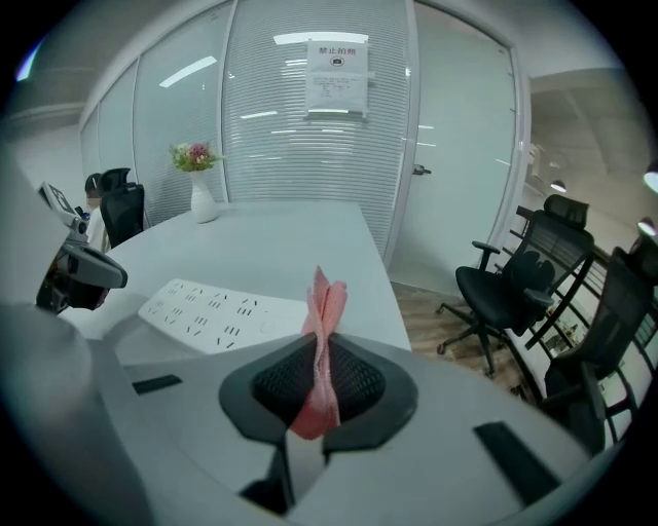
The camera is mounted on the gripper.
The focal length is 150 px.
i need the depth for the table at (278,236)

Roughly 402 mm.

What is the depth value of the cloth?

Roughly 101 mm.

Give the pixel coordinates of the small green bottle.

Not in the image.

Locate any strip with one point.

(211,308)

